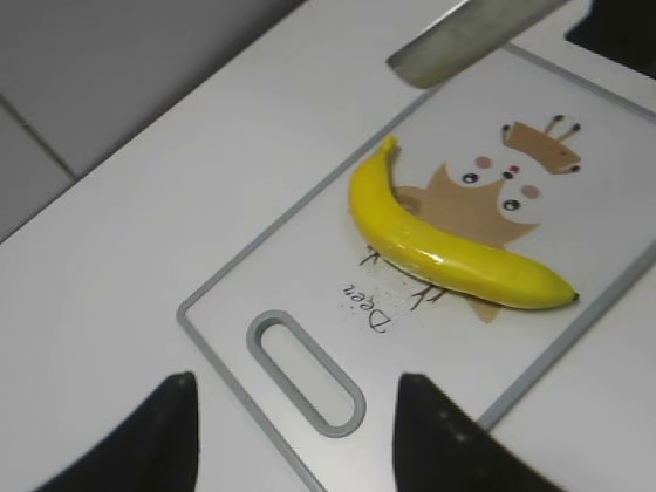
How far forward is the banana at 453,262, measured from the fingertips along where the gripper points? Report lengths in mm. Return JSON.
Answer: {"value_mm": 258}
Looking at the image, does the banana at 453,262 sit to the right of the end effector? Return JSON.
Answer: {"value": true}
